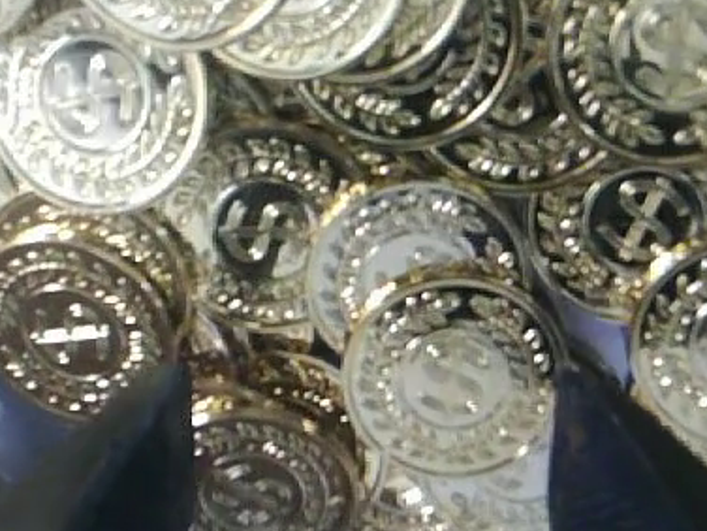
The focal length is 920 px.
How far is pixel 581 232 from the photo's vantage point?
13.1 cm

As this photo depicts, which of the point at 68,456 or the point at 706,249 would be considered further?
the point at 706,249

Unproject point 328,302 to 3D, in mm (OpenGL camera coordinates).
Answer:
(-4, -5, -140)

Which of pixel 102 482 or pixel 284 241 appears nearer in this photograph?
pixel 102 482

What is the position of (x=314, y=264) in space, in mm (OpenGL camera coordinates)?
(-6, 0, -138)

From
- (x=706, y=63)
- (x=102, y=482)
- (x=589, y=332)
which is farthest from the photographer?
(x=589, y=332)

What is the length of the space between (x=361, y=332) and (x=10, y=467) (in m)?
0.063

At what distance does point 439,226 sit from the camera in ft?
0.435

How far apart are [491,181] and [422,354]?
2.9 cm

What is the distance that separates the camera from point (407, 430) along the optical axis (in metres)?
0.147

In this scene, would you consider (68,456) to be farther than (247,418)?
No

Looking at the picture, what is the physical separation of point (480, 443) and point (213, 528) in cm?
4.6

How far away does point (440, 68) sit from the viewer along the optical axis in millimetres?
122

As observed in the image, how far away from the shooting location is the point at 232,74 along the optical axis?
128mm

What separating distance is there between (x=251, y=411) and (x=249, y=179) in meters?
0.036

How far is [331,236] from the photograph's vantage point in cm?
13.5

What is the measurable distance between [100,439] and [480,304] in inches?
2.38

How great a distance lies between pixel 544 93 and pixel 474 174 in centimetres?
1.5

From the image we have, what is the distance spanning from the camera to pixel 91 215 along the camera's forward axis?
5.41 inches

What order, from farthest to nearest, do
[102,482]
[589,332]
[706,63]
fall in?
[589,332], [706,63], [102,482]

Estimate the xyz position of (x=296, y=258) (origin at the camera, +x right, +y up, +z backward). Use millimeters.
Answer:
(-9, 1, -138)

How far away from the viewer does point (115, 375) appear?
0.148 meters

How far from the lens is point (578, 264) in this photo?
13.2cm
